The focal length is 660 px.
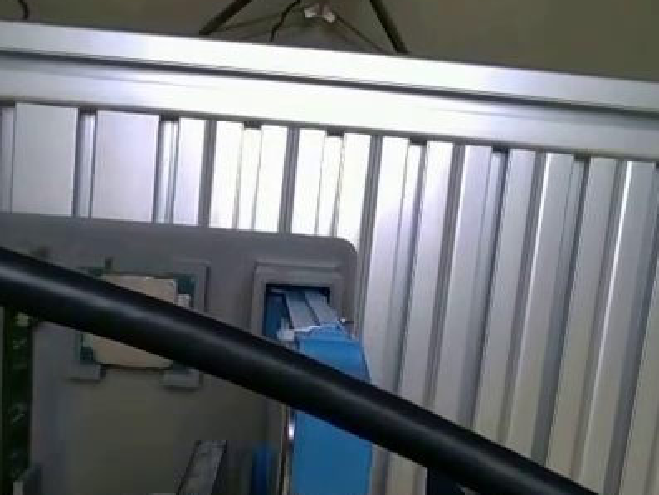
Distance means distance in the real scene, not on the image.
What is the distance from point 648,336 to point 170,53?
274mm

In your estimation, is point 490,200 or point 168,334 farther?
point 490,200

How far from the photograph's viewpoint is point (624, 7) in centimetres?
122.9

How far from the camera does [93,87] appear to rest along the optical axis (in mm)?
310

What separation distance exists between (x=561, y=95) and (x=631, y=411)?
16.3cm

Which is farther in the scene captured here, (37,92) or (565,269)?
(565,269)

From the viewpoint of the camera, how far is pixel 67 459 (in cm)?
31.0

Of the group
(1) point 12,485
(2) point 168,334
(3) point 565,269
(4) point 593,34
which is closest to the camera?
(2) point 168,334

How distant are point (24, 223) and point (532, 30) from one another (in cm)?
110.2

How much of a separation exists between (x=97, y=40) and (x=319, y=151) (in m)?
0.118

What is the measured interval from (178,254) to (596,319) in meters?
0.210

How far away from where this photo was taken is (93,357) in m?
0.298

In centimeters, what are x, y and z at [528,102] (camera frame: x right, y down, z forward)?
(9.6, -7.0, 32.8)

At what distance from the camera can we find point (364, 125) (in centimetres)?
32.1

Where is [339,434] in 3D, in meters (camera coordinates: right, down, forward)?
(0.002, 0.047, 0.161)

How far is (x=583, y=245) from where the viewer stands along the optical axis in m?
0.334

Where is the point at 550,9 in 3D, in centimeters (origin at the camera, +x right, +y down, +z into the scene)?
(39.0, -42.2, 121.6)

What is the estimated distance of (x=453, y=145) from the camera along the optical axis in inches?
12.84

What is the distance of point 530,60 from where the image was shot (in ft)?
3.969

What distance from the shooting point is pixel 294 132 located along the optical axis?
1.051ft

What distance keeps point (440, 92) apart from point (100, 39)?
0.165 meters

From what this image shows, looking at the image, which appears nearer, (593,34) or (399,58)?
(399,58)

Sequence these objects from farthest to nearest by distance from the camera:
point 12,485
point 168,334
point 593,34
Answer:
point 593,34
point 12,485
point 168,334
